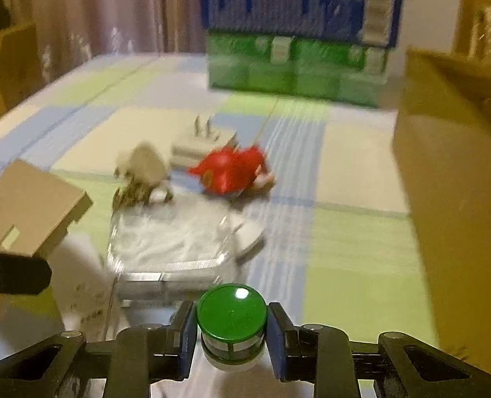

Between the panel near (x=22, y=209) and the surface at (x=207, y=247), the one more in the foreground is the panel near (x=22, y=209).
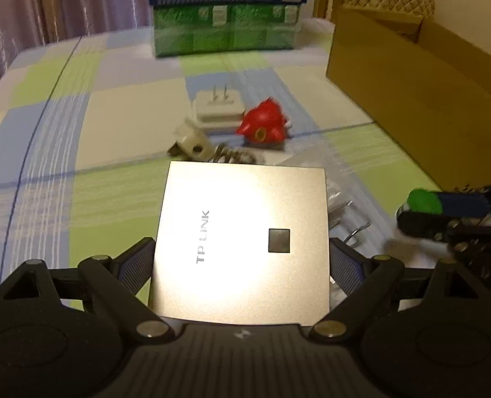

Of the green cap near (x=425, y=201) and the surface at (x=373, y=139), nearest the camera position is the green cap near (x=425, y=201).
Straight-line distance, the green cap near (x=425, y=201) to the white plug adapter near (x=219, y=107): 24.0 centimeters.
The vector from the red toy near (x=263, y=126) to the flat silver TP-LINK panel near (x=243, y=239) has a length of 18.8 centimeters.
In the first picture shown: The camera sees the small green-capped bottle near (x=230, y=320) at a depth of 12.5 centimeters.
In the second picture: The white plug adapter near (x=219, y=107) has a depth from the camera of 33.5 centimeters.
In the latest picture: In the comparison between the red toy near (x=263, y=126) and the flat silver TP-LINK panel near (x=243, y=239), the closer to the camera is the flat silver TP-LINK panel.
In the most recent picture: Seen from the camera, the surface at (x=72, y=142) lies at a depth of 31.8 centimeters.
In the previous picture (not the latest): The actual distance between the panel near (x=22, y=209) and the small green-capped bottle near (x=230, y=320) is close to 13.1 centimeters.
